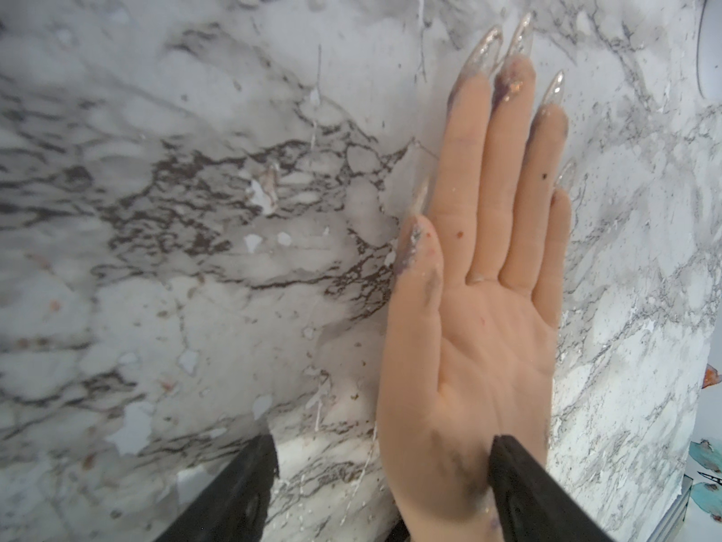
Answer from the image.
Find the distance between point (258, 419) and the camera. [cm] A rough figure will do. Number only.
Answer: 10
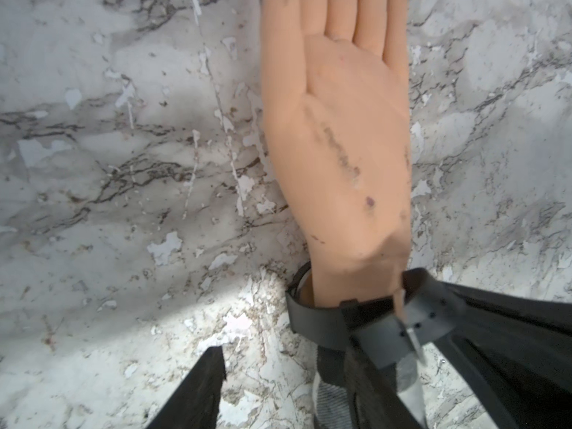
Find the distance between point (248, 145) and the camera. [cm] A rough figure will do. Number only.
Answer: 13
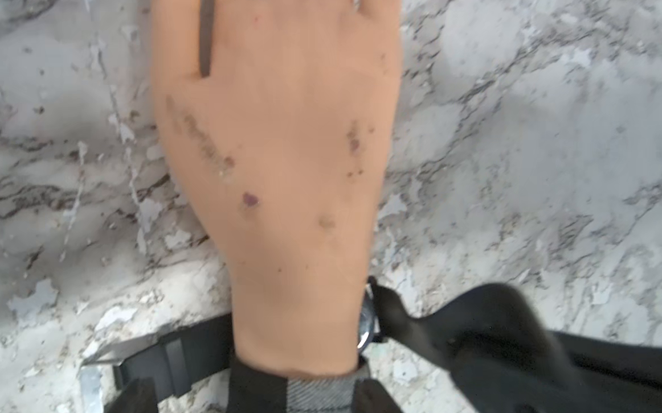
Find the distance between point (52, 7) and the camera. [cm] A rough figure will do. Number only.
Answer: 11
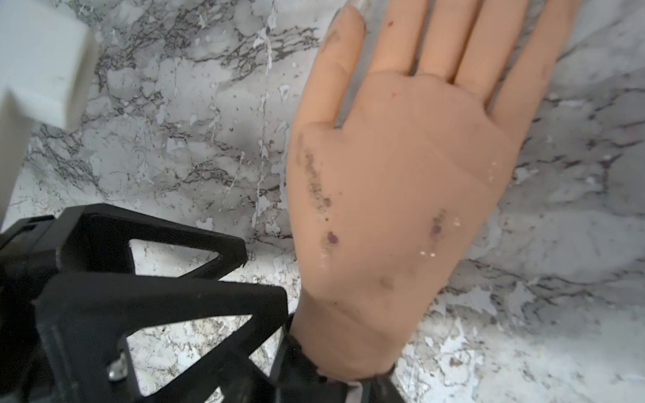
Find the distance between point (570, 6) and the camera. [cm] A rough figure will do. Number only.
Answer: 13
